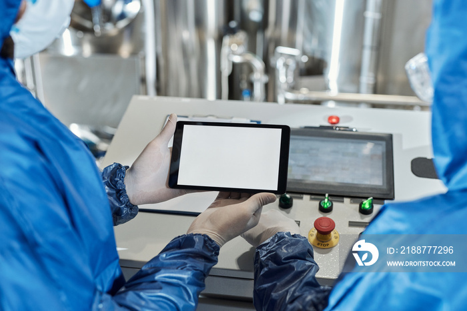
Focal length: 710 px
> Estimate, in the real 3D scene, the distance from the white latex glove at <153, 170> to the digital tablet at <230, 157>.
0.5 feet.
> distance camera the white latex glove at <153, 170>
4.1 feet.
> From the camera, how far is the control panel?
4.4 feet.
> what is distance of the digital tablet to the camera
4.0 feet.
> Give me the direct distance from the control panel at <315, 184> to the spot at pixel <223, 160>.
0.7 feet.
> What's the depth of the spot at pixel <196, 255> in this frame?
3.6 feet.
